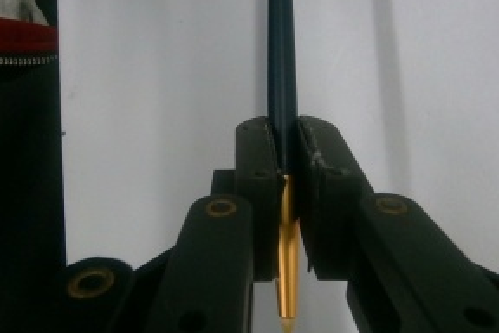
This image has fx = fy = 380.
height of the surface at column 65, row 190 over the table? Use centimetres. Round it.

0

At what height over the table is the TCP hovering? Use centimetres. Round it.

5

